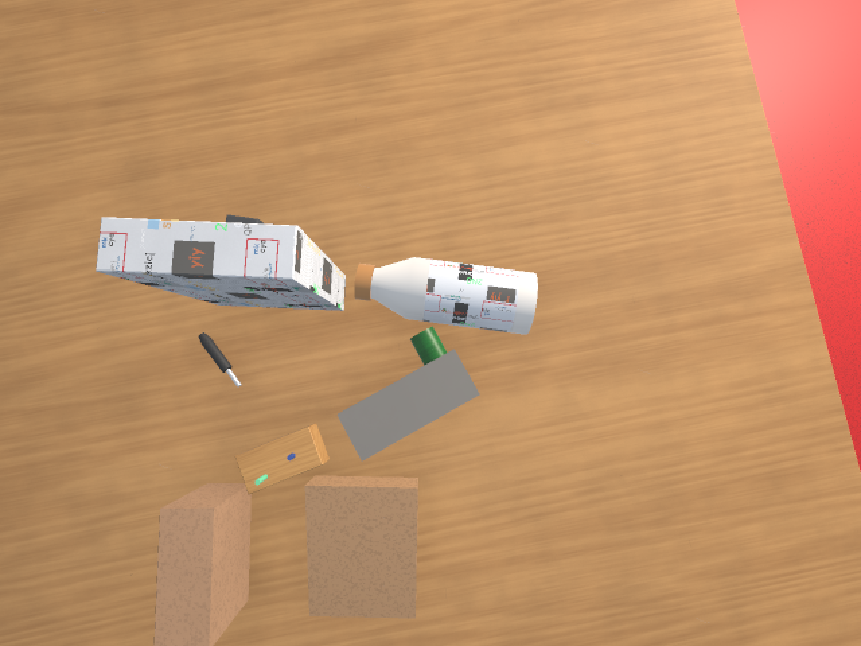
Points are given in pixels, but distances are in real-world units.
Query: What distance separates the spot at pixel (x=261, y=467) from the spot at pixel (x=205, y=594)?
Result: 9.1cm
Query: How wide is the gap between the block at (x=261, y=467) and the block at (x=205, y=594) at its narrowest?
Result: 0.5cm
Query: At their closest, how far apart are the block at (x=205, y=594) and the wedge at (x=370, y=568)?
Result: 5.2cm
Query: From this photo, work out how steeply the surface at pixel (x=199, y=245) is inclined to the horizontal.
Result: 0°
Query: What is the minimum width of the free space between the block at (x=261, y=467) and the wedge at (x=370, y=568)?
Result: 0.9cm
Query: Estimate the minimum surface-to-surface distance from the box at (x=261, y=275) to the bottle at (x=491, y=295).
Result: 1.4cm
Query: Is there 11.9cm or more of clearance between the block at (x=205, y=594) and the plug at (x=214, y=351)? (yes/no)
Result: No
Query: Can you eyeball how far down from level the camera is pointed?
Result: 85°
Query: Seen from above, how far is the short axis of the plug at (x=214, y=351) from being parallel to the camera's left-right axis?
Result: 40°
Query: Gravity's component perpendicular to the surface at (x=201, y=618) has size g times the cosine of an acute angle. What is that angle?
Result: 0°
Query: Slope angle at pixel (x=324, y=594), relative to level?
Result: 16°
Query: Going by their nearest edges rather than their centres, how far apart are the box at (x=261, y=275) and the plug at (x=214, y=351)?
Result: 2.6cm
